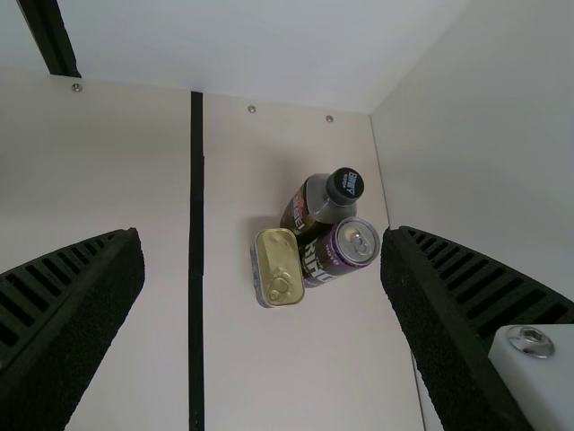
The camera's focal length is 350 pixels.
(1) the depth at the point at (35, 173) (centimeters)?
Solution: About 44.6 centimeters
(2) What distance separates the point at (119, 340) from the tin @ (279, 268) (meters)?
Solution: About 0.207 meters
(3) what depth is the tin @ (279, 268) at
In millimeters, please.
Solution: About 452 millimeters
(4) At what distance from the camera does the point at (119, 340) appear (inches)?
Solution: About 16.1 inches
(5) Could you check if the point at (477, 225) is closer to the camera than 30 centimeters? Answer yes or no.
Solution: No
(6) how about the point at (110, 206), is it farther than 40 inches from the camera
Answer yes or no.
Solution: No
